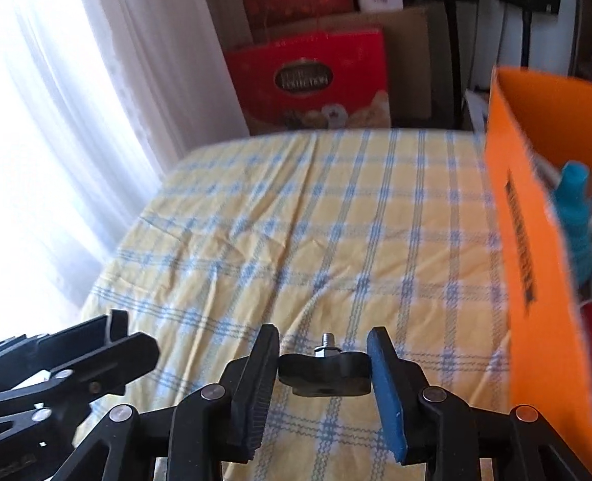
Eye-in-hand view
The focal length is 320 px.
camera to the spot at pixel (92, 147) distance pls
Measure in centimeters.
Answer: 36.0 cm or so.
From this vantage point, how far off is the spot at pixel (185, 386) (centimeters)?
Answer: It's about 17.6 cm away.
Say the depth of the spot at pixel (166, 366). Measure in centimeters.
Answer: About 19.0 cm.
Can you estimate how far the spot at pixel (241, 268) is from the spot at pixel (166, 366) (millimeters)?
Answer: Roughly 91 mm in a straight line.
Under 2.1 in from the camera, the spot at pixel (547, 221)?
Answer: No
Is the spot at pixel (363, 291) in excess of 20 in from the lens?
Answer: No
